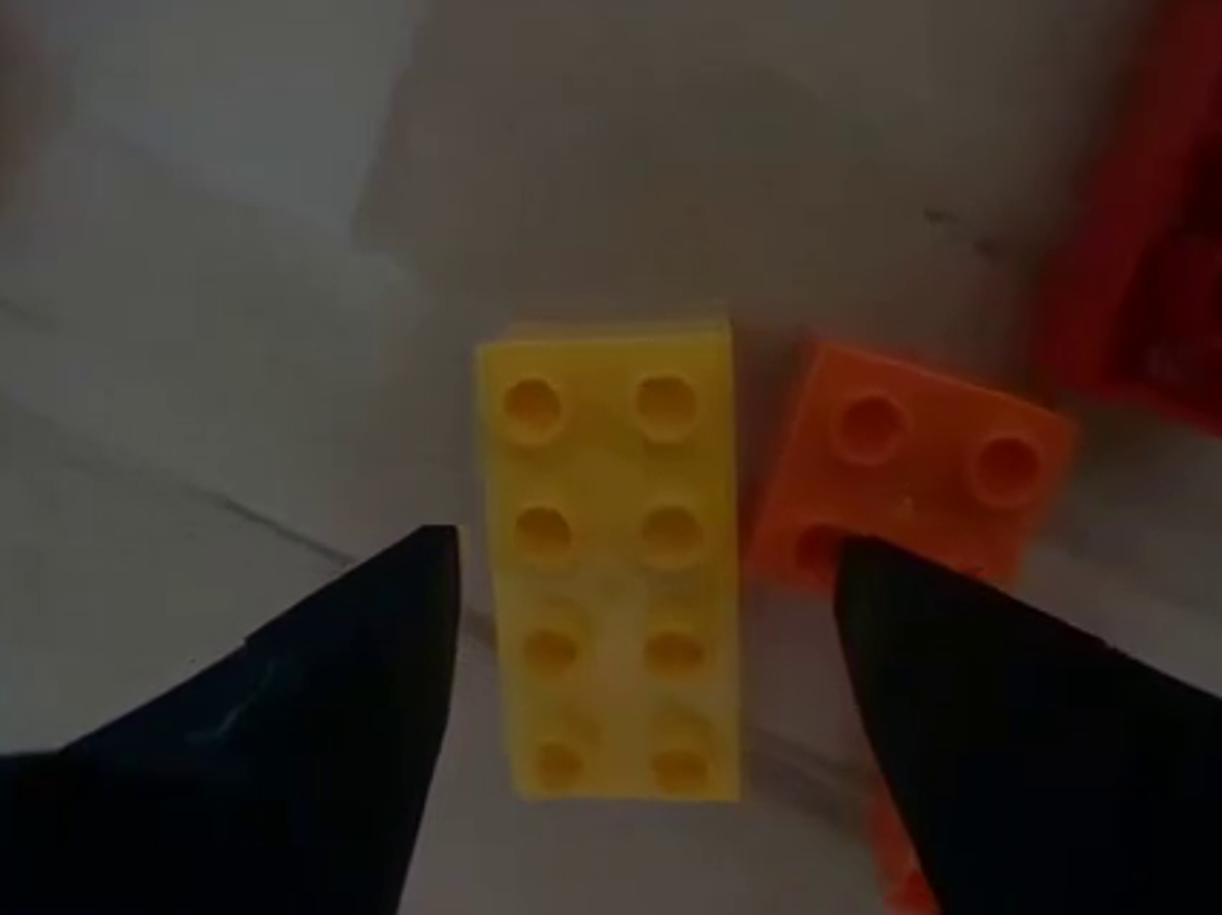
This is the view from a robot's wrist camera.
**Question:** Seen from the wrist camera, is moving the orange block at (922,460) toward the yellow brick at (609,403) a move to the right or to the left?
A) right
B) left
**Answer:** B

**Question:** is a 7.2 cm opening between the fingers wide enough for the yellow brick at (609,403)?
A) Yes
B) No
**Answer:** A

